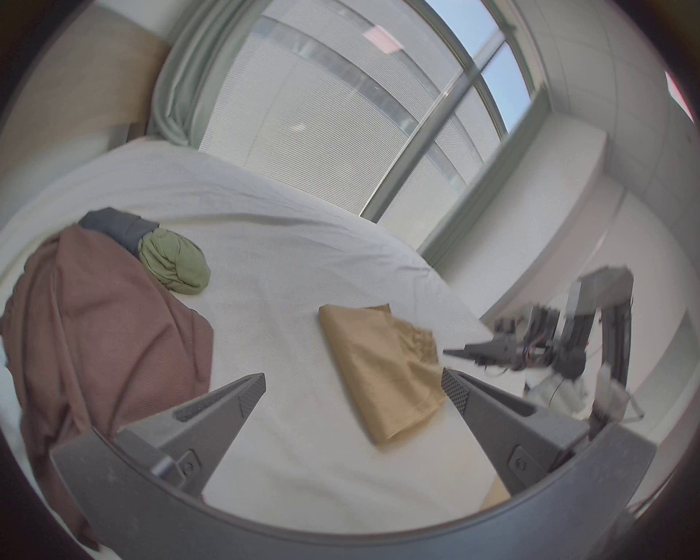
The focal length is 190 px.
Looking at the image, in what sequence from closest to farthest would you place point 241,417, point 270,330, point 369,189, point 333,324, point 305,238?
point 241,417 < point 270,330 < point 333,324 < point 305,238 < point 369,189

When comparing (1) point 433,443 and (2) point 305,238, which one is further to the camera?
(2) point 305,238

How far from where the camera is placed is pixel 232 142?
0.825 meters

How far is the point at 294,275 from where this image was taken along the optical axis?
0.403 meters

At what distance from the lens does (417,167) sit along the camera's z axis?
1.299 metres

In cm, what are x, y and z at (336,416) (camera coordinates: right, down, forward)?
(-1.8, 18.5, 22.1)

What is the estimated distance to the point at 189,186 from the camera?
0.413 metres

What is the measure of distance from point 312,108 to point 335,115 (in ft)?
0.505

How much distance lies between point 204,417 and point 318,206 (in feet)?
3.394

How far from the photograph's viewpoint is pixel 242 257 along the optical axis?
1.154 ft

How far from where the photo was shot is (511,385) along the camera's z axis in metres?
0.568

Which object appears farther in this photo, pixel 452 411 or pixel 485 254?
pixel 485 254

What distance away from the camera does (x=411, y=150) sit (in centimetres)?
122.1

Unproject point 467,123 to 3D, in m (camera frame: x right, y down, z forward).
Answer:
(1.001, -1.335, 1.146)

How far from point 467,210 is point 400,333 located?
72.95 inches

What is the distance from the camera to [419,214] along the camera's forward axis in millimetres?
1622

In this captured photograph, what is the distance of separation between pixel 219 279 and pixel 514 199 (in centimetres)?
245.7

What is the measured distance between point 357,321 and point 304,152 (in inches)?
46.42

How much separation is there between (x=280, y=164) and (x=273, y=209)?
26.43 inches

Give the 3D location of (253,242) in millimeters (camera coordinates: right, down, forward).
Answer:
(-223, -87, 406)

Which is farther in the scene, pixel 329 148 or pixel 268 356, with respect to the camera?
pixel 329 148

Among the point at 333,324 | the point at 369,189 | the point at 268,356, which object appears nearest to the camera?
the point at 268,356

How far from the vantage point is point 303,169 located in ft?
3.680
